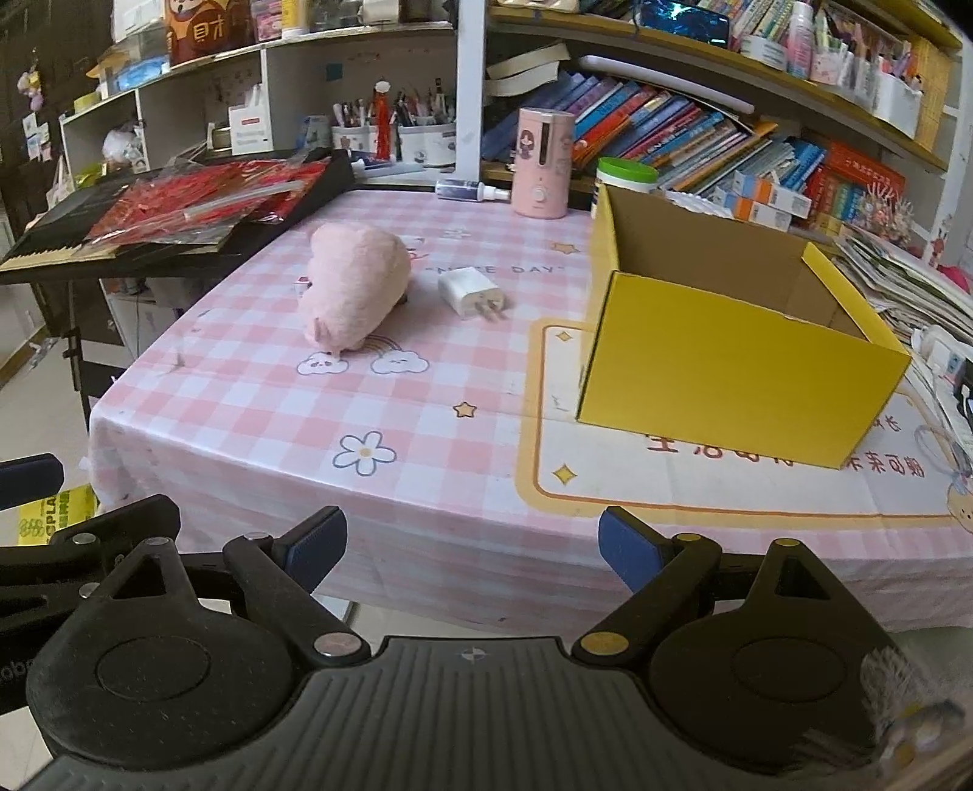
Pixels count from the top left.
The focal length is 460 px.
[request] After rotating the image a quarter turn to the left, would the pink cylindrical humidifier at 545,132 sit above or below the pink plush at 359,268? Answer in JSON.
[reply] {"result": "above"}
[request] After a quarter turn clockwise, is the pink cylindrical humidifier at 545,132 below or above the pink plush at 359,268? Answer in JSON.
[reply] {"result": "below"}
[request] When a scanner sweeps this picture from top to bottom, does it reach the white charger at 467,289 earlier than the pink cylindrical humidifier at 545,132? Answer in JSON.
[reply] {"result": "no"}
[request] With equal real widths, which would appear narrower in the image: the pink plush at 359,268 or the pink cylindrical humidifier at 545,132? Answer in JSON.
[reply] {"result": "the pink cylindrical humidifier"}
